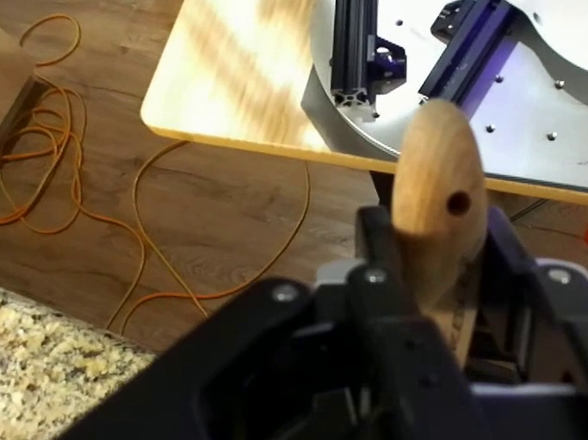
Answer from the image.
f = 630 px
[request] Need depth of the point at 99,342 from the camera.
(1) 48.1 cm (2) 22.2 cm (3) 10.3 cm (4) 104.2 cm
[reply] (1) 48.1 cm
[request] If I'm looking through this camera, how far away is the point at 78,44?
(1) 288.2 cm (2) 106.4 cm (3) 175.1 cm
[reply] (3) 175.1 cm
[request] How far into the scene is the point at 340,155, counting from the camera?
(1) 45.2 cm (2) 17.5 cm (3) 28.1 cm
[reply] (1) 45.2 cm
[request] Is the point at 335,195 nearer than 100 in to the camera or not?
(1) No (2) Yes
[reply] (2) Yes
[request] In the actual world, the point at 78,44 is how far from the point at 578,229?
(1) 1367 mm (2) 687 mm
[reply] (1) 1367 mm
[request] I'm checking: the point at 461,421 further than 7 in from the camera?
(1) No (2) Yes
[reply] (1) No
